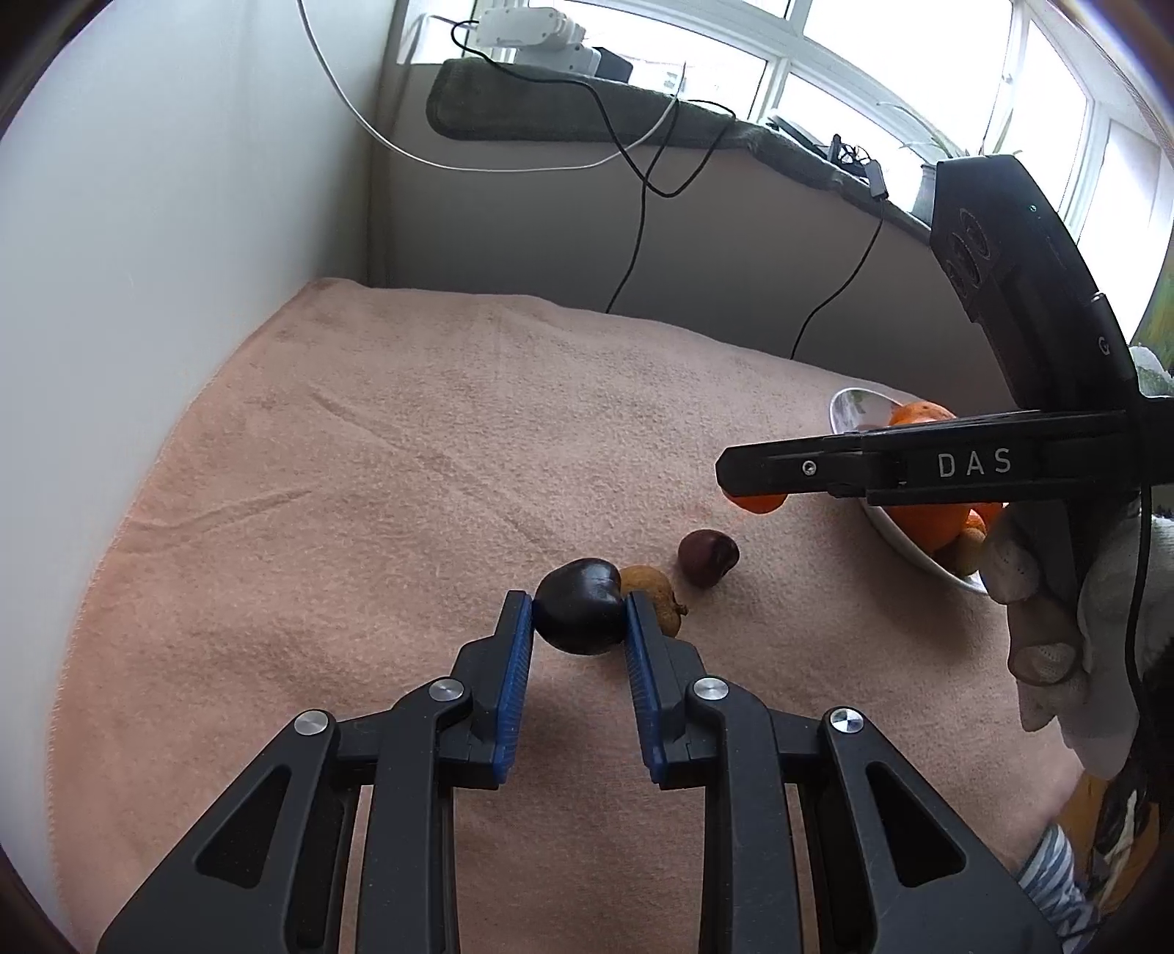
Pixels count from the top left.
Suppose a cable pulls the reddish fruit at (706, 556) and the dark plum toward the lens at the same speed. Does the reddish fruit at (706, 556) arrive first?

No.

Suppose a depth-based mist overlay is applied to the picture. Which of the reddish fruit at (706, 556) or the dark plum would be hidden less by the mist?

The dark plum.

